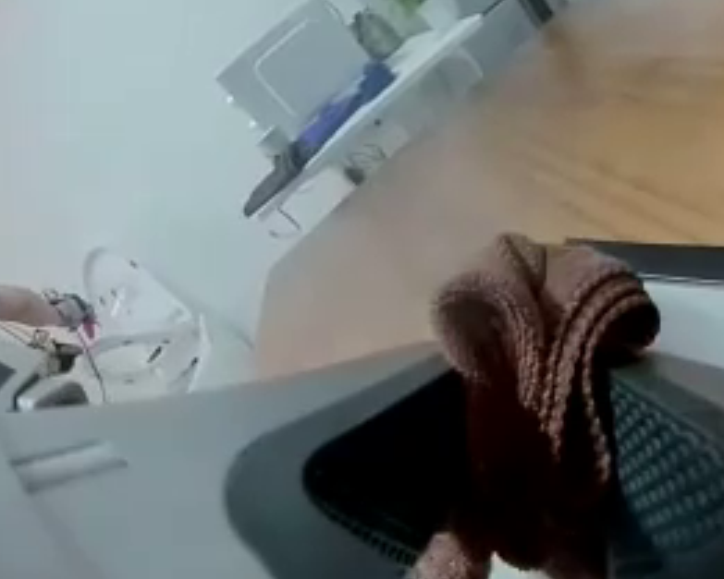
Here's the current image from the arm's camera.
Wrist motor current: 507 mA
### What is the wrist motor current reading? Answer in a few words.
507 mA

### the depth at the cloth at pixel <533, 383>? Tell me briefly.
About 0.093 meters.

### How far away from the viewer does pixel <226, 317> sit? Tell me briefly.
2.173 meters or so.

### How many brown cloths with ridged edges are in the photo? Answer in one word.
One

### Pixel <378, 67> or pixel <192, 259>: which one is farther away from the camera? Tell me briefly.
The farther one is pixel <192, 259>.

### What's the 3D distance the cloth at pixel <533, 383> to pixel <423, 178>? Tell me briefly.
roughly 0.321 meters

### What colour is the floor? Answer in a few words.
Light orange-brown

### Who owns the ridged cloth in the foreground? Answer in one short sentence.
I can't tell from the photo who owns it.

